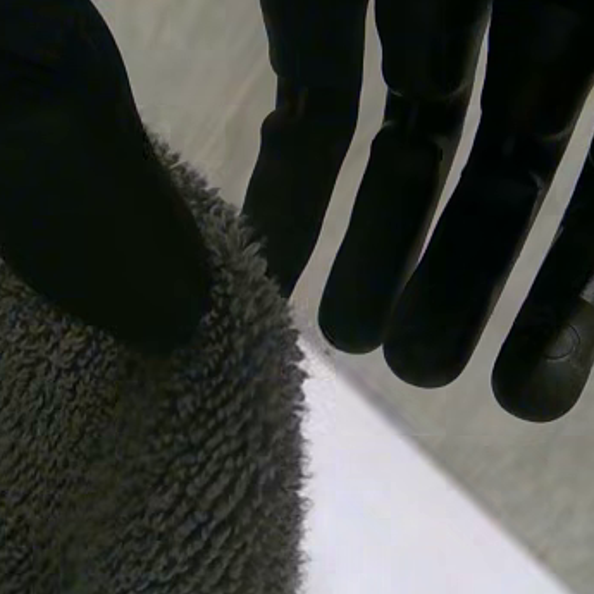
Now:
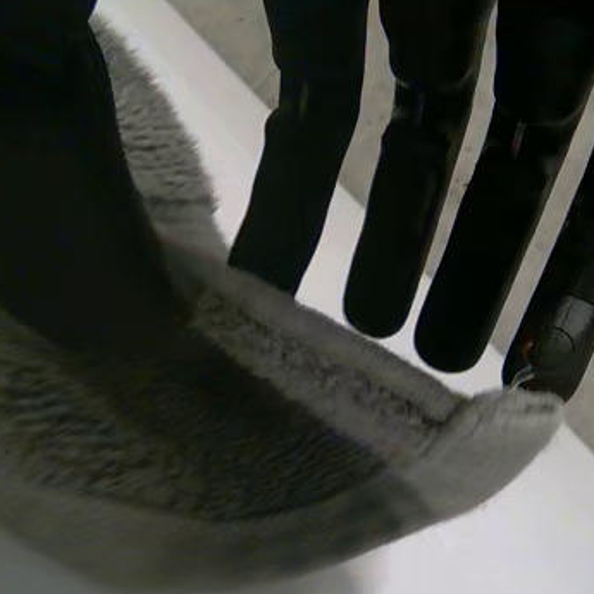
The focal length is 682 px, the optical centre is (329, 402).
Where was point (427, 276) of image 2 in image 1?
[324, 357]
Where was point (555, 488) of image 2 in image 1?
[409, 549]
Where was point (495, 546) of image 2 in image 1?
out of view
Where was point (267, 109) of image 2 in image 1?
hidden
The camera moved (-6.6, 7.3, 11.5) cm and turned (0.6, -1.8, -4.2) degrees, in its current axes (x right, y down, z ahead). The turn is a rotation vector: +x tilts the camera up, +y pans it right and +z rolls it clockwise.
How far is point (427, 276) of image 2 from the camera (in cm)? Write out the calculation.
Match in image 1: (324, 357)
Lens distortion: small
Corrected for the turn = (324, 357) rotated by (-0.6, 1.8, 4.2) degrees = (348, 365)
Shift in y = 365 - 276 = 89 px
Pixels from centre = 365 - 402 = -37 px
Depth = (focal length × move down - pixels from centre × move ahead) / shift = (682 × 7.3 - (-37) × 11.5) / 89 = (4978.6 - (-425.5)) / 89 = 5404.1 / 89 = 60.7 cm
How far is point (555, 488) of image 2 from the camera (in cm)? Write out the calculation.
Match in image 1: (409, 549)
Lens distortion: small
Corrected for the turn = (409, 549) rotated by (-0.6, 1.8, 4.2) degrees = (420, 563)
Shift in x = 420 - 555 = -135 px
Pixels from centre = 420 - 329 = 91 px
Depth = (focal length × move right - pixels from centre × move ahead) / shift = (682 × (-6.6) - 91 × 11.5) / (-135) = (-4501.2 - 1046.5) / (-135) = -5547.7 / (-135) = 41.1 cm
